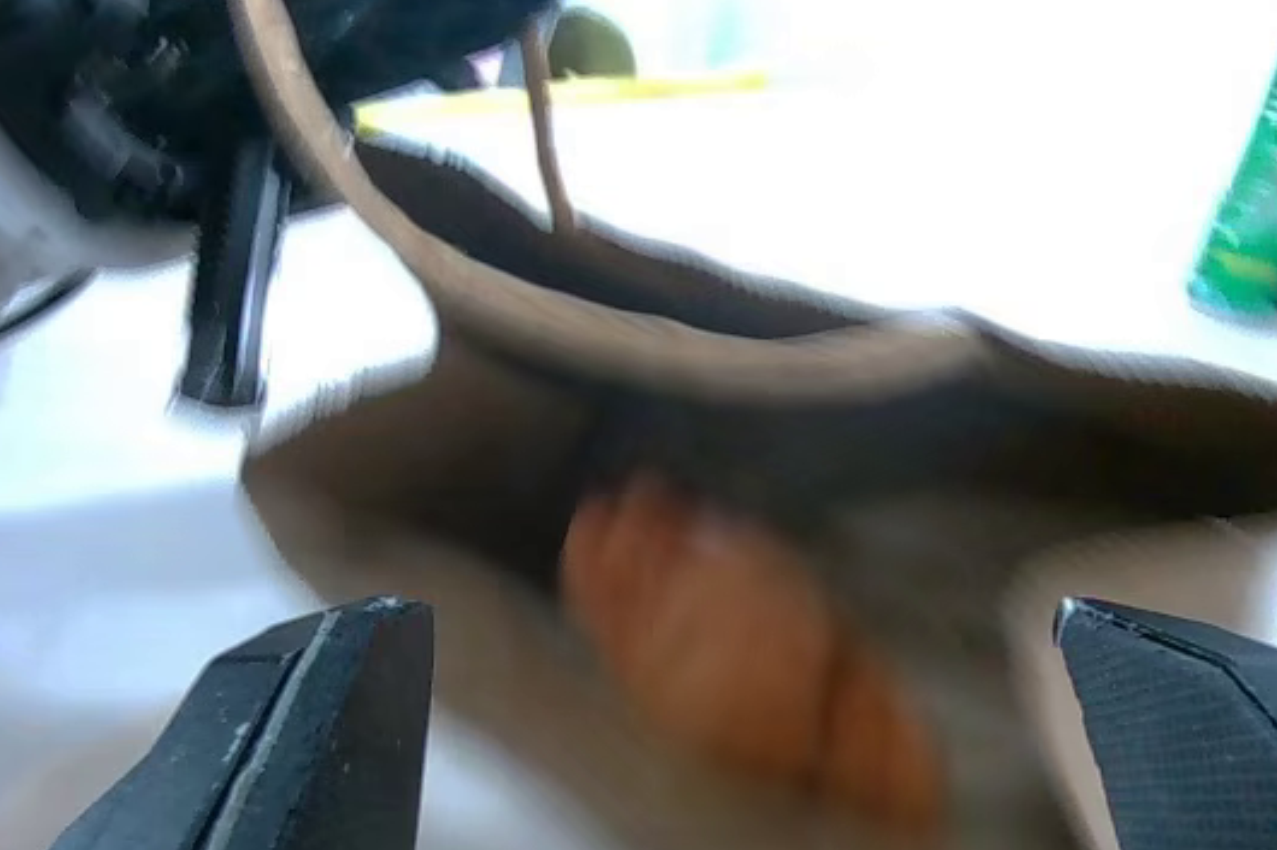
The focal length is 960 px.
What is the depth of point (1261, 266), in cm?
43.0
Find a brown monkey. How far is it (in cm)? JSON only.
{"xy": [740, 641], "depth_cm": 19.9}
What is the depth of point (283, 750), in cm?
6.6
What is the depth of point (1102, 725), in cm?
9.3
